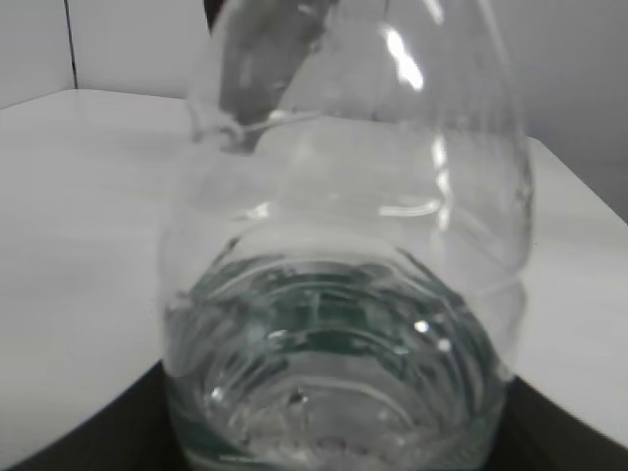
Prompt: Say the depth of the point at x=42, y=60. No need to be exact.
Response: 548 mm

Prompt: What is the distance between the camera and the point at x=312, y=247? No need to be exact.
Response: 285 mm

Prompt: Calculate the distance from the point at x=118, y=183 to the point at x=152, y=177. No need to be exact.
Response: 26 mm

